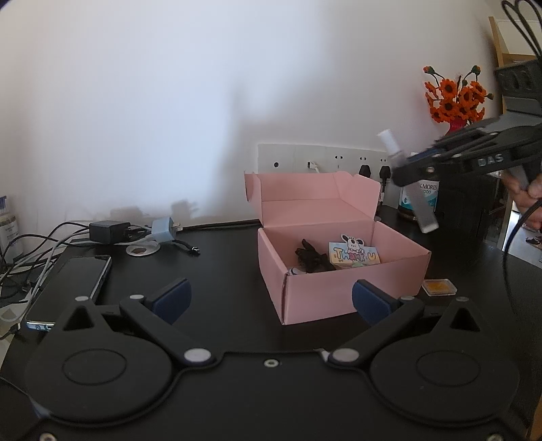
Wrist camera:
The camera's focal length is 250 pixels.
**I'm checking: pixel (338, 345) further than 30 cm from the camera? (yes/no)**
no

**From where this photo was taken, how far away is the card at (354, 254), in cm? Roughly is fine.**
33 cm

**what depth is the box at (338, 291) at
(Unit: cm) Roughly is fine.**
22 cm

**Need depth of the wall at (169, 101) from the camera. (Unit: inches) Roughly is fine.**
17 in

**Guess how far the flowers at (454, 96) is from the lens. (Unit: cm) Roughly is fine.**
53 cm

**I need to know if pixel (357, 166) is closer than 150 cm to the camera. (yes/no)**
yes

